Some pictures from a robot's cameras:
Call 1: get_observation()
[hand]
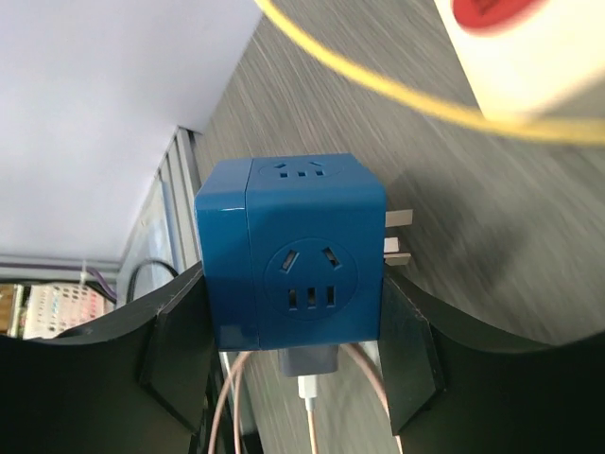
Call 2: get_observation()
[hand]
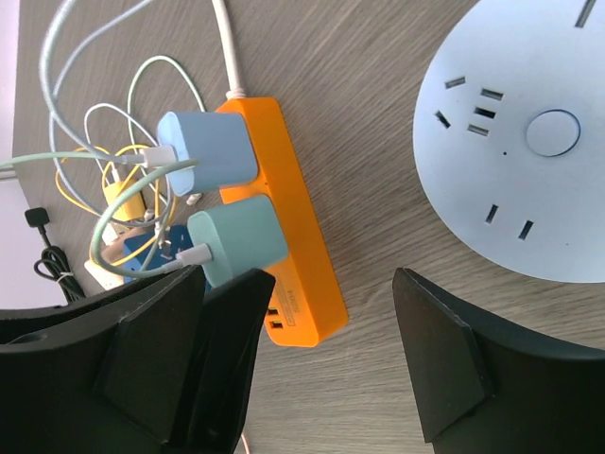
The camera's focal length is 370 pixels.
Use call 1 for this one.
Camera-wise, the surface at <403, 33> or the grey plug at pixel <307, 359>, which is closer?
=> the grey plug at pixel <307, 359>
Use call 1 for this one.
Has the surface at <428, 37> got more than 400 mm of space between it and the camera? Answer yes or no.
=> no
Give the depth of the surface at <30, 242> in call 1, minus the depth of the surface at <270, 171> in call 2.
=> 281 mm
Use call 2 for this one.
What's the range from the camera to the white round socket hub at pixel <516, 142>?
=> 124 mm
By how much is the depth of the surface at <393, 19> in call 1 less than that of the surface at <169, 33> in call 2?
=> 109 mm
